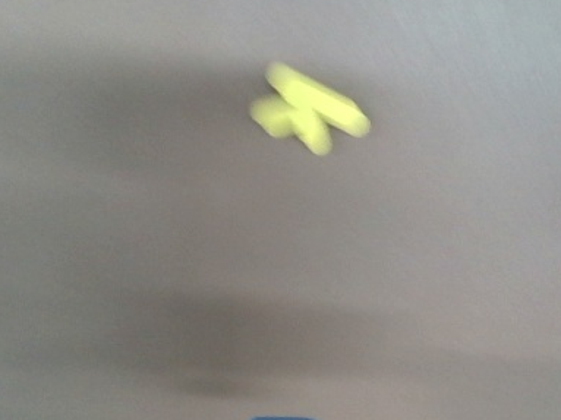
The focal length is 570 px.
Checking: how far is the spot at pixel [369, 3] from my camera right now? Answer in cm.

20.1 centimeters

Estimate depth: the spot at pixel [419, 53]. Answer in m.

0.203 meters

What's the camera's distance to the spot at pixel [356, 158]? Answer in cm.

21.4 centimeters

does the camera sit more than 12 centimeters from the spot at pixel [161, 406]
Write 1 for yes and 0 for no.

1

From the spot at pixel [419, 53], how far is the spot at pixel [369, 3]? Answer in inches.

1.0 inches

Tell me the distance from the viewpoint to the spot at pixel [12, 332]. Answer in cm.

24.7 centimeters

